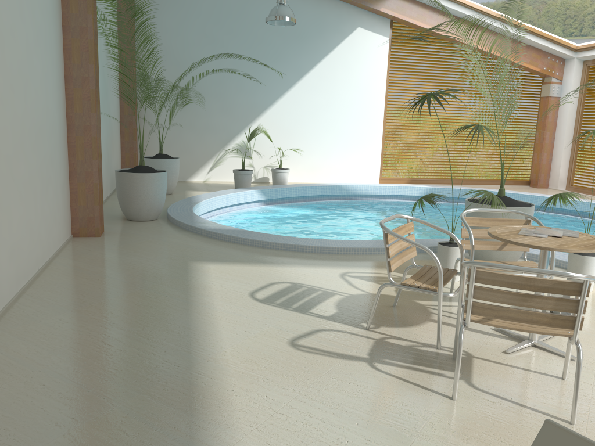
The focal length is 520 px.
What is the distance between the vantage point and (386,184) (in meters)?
11.5

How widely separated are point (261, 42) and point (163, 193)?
17.8ft

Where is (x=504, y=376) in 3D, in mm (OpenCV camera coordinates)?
(1164, 861, 2896)

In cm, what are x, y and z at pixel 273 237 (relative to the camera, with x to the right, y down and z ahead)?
(-27, 16, 577)

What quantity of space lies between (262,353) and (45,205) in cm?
277

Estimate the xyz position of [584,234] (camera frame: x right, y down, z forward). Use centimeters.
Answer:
(184, 7, 331)

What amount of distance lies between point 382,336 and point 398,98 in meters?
9.76

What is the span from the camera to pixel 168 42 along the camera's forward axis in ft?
34.3

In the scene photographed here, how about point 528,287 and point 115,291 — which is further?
point 115,291

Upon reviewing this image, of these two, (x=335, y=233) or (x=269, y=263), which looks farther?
(x=335, y=233)

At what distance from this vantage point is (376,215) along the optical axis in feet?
30.8

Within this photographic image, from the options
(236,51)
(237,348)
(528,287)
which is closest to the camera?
(528,287)

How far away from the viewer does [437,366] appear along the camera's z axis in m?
2.98

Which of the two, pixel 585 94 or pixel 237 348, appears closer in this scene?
pixel 237 348

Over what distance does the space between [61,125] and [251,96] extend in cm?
617

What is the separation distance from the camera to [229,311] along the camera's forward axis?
370 cm

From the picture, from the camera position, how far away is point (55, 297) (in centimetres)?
385

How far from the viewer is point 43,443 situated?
2145mm

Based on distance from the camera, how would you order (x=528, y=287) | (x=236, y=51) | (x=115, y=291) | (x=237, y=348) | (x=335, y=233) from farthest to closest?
(x=236, y=51), (x=335, y=233), (x=115, y=291), (x=237, y=348), (x=528, y=287)

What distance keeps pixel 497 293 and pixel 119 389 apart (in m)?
1.94

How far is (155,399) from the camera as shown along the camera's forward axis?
2.51 metres

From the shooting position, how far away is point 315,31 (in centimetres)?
1106

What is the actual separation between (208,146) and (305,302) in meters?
7.70
